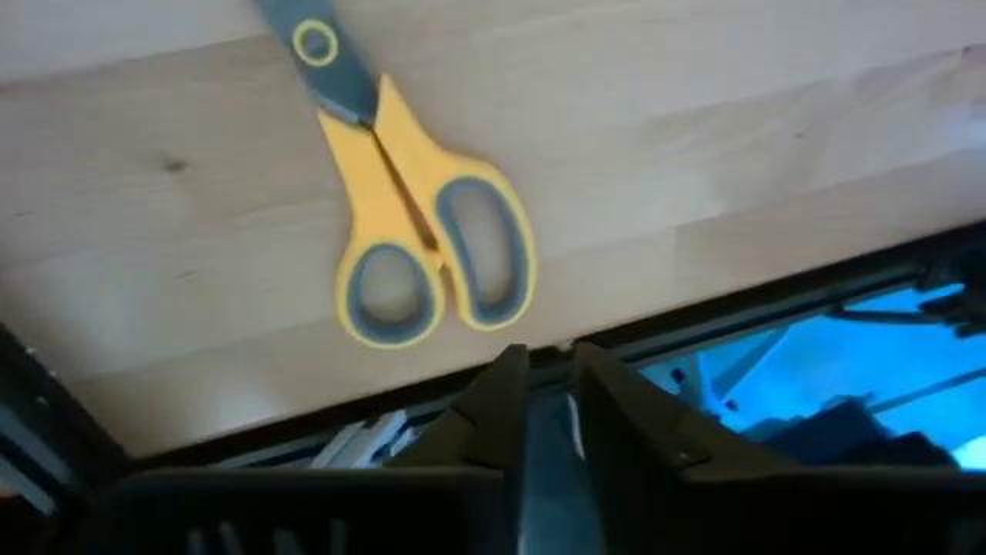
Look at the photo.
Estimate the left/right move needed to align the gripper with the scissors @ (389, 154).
Left by 1.7 in
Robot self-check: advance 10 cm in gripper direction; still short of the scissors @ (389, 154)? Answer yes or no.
No
